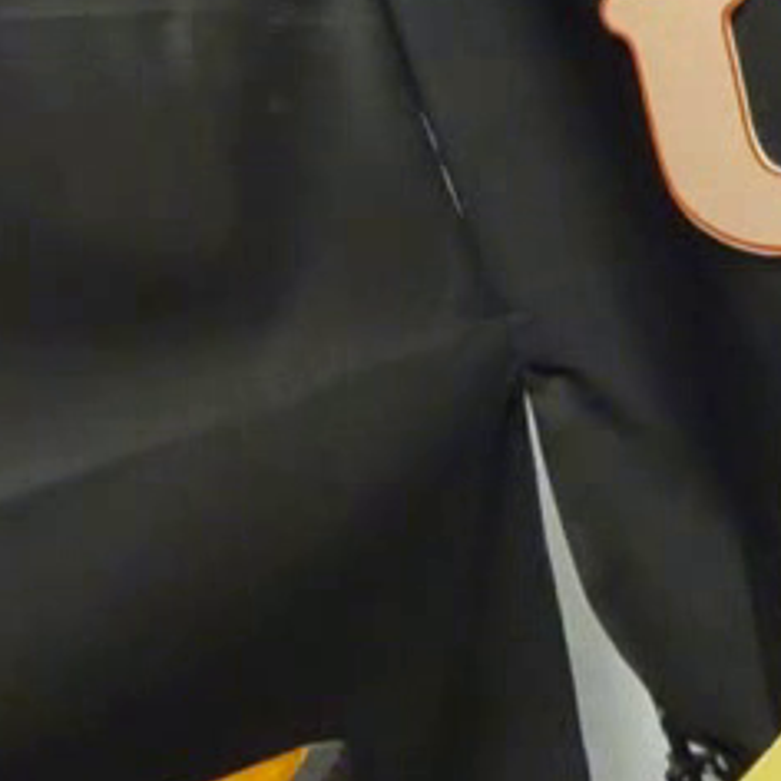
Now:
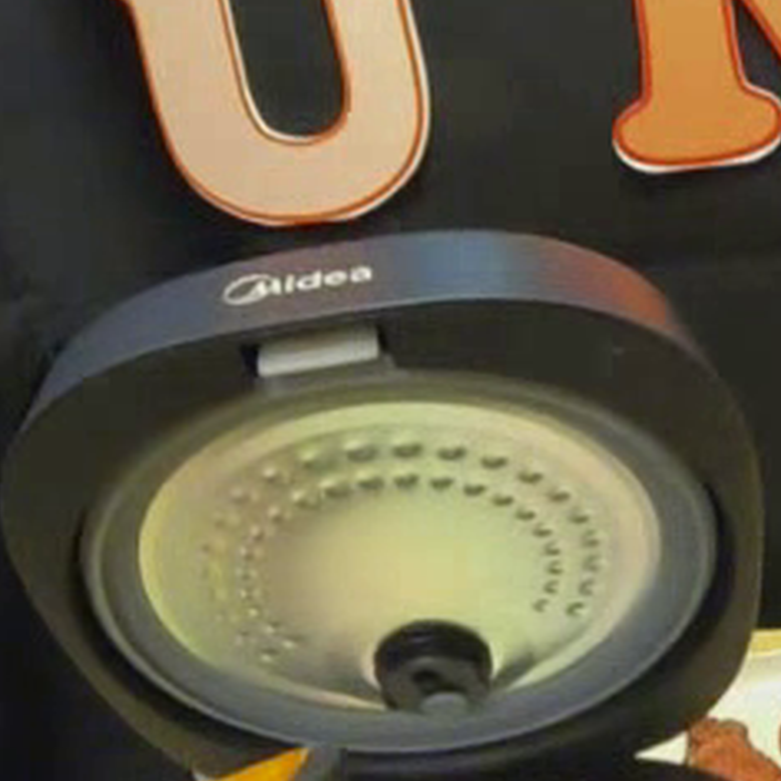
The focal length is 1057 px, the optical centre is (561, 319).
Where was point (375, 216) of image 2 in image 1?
out of view
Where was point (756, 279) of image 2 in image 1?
out of view
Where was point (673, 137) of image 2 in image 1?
out of view
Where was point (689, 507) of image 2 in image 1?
out of view
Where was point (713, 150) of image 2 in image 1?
out of view
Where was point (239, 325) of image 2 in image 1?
out of view
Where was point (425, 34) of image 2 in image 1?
out of view
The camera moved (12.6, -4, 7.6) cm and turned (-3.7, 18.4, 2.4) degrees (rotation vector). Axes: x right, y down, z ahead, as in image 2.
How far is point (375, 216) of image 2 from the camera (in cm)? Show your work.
In image 1: out of view, so can't triangulate
Estimated depth ~ 80.3 cm
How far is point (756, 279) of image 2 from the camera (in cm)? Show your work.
In image 1: out of view, so can't triangulate
Estimated depth ~ 70.5 cm
